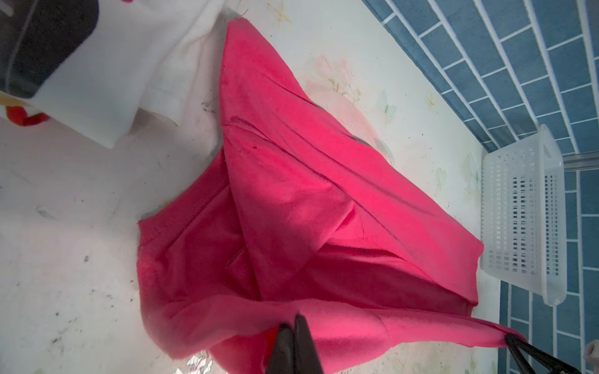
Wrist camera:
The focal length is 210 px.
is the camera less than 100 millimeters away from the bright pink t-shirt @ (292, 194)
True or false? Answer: false
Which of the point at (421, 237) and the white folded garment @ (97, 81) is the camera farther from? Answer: point at (421, 237)
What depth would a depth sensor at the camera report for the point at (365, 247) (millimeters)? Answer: 274
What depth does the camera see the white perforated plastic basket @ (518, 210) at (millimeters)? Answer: 458
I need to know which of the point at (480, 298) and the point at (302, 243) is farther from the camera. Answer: point at (480, 298)
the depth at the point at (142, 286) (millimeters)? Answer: 149
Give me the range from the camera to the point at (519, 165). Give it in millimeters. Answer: 474
